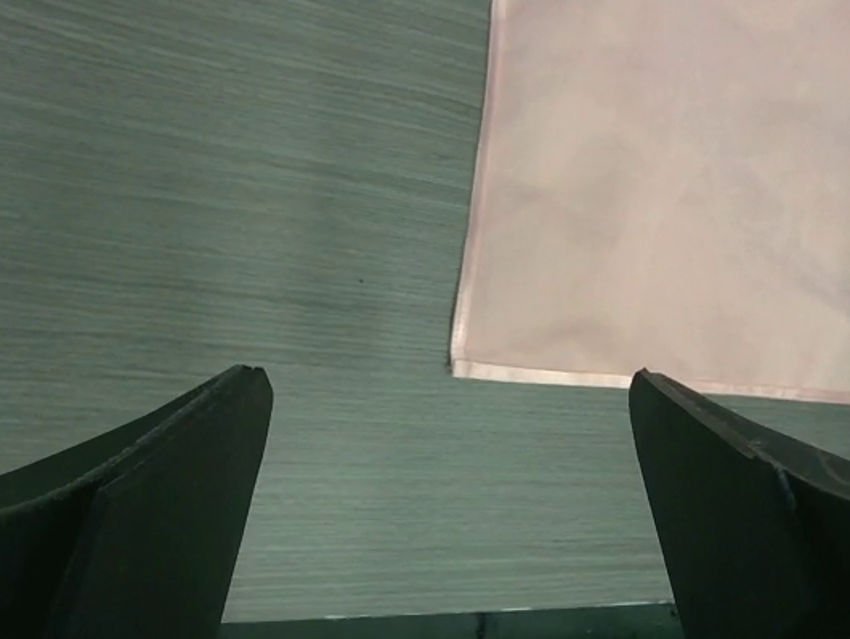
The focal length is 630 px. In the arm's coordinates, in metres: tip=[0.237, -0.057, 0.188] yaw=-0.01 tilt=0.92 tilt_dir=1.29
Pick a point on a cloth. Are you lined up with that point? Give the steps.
Cloth: pixel (724, 195)
Spot straight below the gripper: (331, 338)
Gap right in the picture: about 0.245 m
Gap up in the picture: about 0.087 m
Picture right, in the arm's axes = (cos(yaw), sin(yaw)) = (cos(-0.01), sin(-0.01)) = (1.000, -0.010)
Picture up, in the arm's axes = (-sin(yaw), cos(yaw)) = (0.010, 1.000)
Move = gap right * picture right + gap up * picture up = 0.245 * (1.000, -0.010) + 0.087 * (0.010, 1.000) = (0.246, 0.085) m
Target = tip + move = (0.237, -0.057) + (0.246, 0.085) = (0.483, 0.028) m
Length of the move = sqrt(0.246^2 + 0.085^2) = 0.260 m
Lined up (within 0.02 m)? 0.260 >= 0.02, so no
